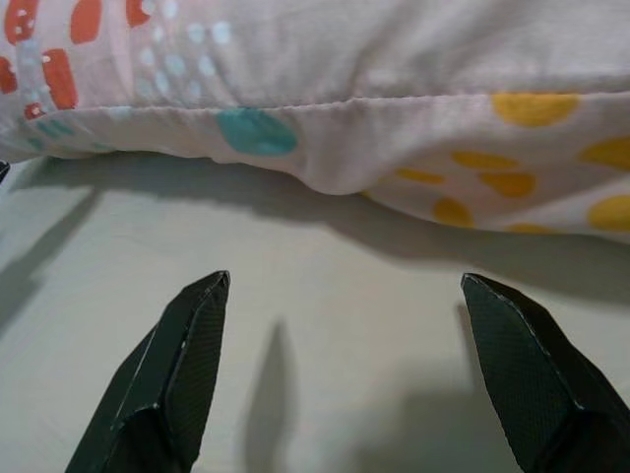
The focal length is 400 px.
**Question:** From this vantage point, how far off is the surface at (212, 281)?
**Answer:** approximately 9 cm

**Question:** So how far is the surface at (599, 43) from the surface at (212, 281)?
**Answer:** approximately 9 cm

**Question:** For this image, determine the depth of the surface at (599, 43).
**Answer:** approximately 7 cm

